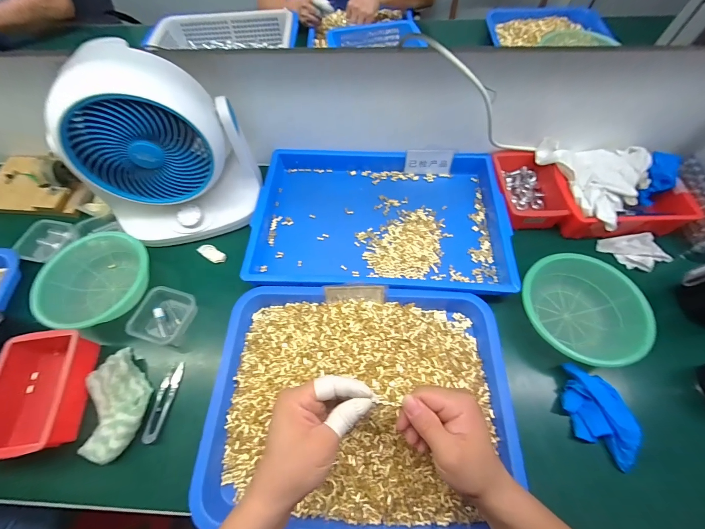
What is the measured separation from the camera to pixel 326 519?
348mm

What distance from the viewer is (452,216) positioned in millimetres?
562

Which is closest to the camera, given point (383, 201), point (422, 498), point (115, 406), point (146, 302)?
point (422, 498)

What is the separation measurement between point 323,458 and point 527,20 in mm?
1138

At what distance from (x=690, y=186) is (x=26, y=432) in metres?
1.082

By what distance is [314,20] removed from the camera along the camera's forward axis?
798 millimetres

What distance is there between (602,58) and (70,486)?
44.05 inches

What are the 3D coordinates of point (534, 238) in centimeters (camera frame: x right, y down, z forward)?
(32.8, -4.7, 54.8)

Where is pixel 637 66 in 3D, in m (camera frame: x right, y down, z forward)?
(0.526, -0.366, 0.563)

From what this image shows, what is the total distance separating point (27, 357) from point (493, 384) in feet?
2.156

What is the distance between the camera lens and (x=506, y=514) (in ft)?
0.889

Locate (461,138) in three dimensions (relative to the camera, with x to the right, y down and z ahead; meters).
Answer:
(0.187, -0.216, 0.524)

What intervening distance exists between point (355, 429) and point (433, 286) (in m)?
0.236

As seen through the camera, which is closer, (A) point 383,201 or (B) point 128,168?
(B) point 128,168

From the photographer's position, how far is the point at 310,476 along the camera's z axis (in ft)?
0.890

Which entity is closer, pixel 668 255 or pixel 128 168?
pixel 128 168

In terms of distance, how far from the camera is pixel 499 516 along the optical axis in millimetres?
273

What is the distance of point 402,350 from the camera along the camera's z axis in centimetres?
43.4

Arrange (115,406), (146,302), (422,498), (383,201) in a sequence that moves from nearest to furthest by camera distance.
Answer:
(422,498) → (115,406) → (146,302) → (383,201)

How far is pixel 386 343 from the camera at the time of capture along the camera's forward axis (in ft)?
1.434

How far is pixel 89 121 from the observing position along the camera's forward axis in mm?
372

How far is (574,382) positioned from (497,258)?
0.202 meters
